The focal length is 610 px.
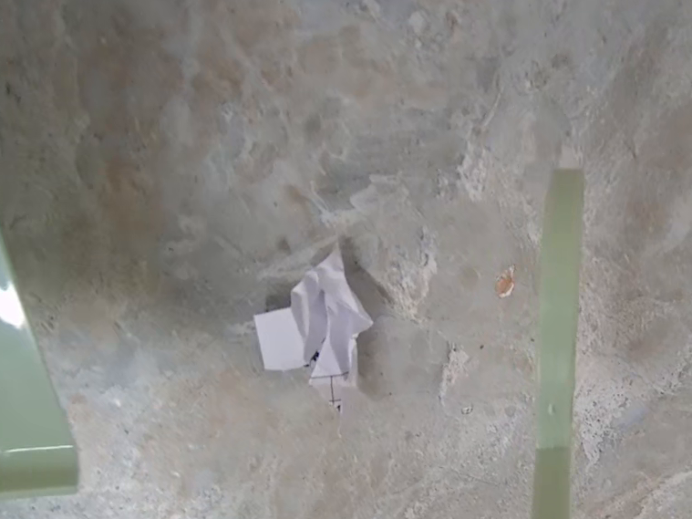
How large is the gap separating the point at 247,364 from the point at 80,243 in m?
0.065

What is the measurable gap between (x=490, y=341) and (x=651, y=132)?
106 mm

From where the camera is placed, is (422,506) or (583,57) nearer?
(583,57)

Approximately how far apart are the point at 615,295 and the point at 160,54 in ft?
0.613

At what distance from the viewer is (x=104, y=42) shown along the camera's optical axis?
25.0 cm

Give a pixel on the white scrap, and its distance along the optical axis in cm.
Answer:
[316,327], 25.9 cm

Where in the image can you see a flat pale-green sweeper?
[558, 393]

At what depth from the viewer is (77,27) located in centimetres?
24.9

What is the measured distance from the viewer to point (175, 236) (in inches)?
10.09

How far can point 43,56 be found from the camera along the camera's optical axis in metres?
0.251

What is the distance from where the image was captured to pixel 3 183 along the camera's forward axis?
25.5 cm

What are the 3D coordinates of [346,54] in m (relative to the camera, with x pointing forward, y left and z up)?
(0.248, -0.004, 0.065)

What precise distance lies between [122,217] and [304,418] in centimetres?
9.2

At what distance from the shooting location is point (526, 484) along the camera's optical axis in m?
0.267

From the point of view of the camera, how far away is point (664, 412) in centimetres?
26.2

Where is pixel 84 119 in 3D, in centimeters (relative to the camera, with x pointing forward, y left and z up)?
(25.2, 8.0, 3.9)

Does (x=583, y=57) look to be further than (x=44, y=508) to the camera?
No

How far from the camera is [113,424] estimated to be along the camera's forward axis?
264mm
